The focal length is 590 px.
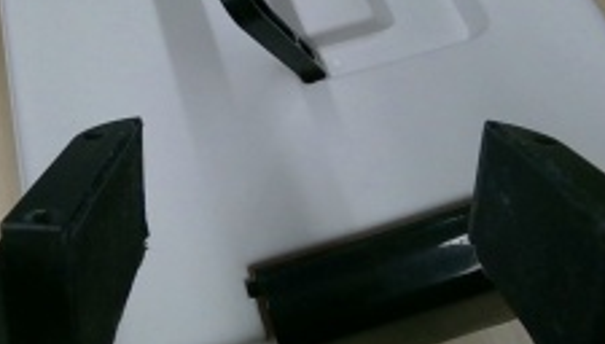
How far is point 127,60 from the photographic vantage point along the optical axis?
0.166 metres

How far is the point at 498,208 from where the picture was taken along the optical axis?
97mm

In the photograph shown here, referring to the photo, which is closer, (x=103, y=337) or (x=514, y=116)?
(x=103, y=337)

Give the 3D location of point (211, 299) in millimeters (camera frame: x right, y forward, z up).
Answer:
(-23, 144, -31)

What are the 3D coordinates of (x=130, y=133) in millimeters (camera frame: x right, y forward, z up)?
(-28, 92, 6)

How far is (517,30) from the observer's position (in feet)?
0.572

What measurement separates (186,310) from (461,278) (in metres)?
0.068

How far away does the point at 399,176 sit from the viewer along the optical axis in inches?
6.18

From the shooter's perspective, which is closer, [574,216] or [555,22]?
[574,216]

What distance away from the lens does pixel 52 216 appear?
6.9 centimetres

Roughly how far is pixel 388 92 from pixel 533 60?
0.043 meters

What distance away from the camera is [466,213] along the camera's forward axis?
153 mm

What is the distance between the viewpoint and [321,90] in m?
0.165

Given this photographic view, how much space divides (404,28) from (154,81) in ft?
0.255

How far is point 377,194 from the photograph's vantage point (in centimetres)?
15.5

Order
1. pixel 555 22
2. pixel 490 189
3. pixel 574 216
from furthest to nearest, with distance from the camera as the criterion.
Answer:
1. pixel 555 22
2. pixel 490 189
3. pixel 574 216

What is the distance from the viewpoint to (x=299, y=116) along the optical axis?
16.2 centimetres

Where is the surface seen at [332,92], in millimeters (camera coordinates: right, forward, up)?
(8, 165, 23)

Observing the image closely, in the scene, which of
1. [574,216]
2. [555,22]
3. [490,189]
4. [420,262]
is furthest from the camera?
[555,22]

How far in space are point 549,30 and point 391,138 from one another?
0.060 metres

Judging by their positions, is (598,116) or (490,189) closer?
(490,189)

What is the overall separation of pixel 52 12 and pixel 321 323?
0.399ft

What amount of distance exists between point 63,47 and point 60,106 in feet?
0.066
